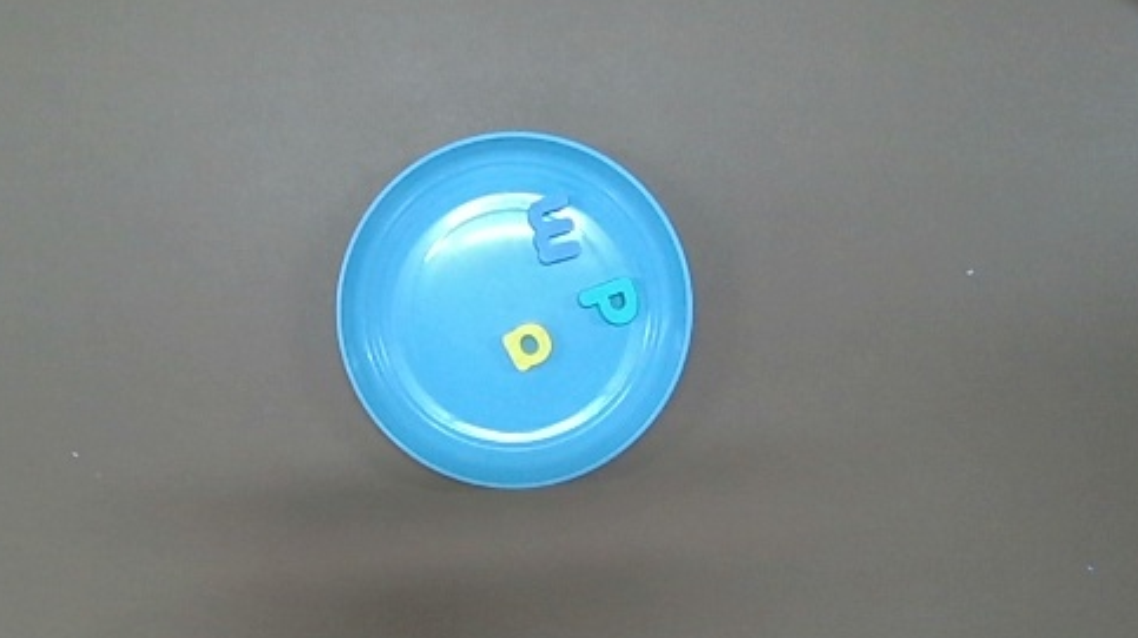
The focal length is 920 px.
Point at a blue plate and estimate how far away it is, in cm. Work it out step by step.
Pixel: (517, 286)
Edges: (338, 309), (691, 309)
Span in the image = 691 - 338 = 353 px
Actual span ≈ 19.6 cm
Depth = focal length · actual span / span in the image = 920 · 19.6 / 353 = 51.1 cm
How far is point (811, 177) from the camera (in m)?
0.520
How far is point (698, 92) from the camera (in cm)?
51.4
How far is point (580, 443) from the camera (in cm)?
52.6
